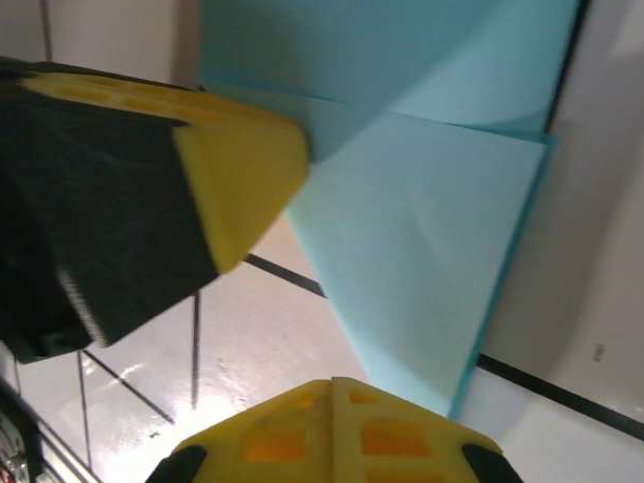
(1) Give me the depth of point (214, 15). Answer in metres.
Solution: 0.124
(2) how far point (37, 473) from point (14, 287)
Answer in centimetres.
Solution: 34.0
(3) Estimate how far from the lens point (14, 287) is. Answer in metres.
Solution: 0.093
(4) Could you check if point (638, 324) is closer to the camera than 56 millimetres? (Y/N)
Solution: N.
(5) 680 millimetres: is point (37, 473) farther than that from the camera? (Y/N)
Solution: N.
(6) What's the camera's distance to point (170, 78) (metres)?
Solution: 0.141
